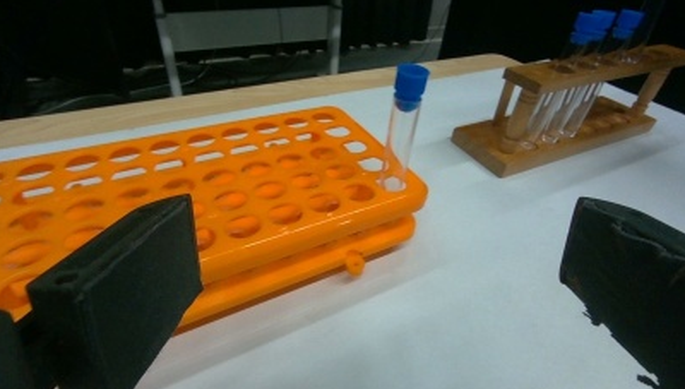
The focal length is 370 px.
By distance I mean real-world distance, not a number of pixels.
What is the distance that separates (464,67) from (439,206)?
0.39 metres

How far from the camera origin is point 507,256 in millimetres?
249

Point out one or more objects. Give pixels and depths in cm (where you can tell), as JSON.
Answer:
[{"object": "orange tube rack", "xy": [194, 196]}, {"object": "wooden rack", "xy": [572, 119], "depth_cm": 34.7}]

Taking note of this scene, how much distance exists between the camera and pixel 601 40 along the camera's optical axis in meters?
0.30

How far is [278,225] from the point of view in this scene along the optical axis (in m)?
0.19

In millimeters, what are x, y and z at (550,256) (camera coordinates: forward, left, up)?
(251, -142, -42)

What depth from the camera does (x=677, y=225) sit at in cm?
28.7

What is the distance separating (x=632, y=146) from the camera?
38.4cm

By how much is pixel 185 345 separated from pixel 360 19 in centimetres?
243.4

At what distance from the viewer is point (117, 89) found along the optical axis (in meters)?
1.46

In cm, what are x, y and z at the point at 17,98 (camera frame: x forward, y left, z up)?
(146.6, 128.1, 37.9)

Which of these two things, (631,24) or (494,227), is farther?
(631,24)

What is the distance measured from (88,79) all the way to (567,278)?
6.005ft

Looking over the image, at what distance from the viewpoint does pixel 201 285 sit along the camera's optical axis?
8.7 centimetres

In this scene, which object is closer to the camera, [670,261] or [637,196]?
[670,261]

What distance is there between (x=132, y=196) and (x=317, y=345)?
0.13 m

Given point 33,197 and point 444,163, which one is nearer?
point 33,197

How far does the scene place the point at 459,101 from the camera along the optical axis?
43.9 centimetres
